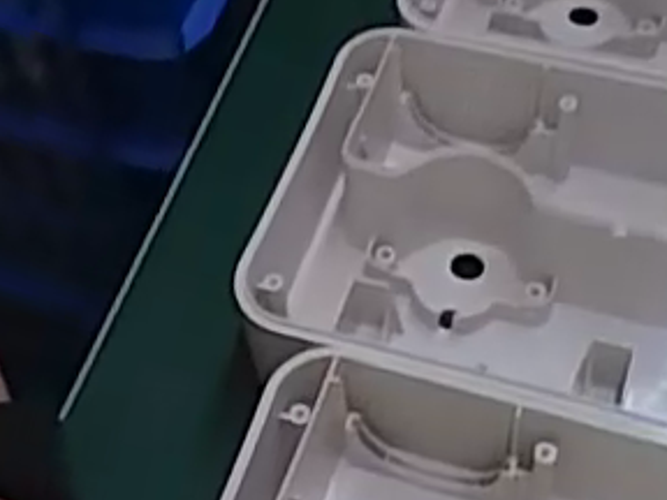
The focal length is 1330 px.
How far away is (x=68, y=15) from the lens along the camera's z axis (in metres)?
0.43

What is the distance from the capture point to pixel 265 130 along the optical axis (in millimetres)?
479

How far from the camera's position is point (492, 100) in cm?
35.5

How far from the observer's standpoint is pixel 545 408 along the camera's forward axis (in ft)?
0.93

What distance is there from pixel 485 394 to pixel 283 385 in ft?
0.14

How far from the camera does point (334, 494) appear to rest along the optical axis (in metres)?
0.32

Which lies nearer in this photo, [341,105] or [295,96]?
[341,105]

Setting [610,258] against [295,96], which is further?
[295,96]

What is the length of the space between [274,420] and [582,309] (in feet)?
0.29

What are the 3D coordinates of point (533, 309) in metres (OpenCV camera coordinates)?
(0.050, 0.015, 0.332)

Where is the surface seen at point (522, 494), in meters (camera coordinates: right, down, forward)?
(0.042, 0.055, 0.301)

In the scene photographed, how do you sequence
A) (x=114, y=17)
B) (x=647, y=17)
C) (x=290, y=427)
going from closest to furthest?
(x=290, y=427)
(x=647, y=17)
(x=114, y=17)

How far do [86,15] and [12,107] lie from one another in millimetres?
78

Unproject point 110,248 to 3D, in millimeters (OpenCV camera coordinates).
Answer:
(-92, 0, 545)

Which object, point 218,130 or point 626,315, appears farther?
point 218,130

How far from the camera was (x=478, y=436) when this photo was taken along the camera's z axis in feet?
0.98

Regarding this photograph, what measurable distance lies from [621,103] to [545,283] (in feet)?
0.17

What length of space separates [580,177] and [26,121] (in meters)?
0.23

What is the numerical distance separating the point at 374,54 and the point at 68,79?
155 mm

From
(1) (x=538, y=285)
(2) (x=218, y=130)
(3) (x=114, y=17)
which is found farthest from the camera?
(2) (x=218, y=130)

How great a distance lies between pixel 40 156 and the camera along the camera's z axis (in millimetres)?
512

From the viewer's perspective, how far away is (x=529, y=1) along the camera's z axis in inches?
15.62

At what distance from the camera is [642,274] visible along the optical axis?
1.057 feet
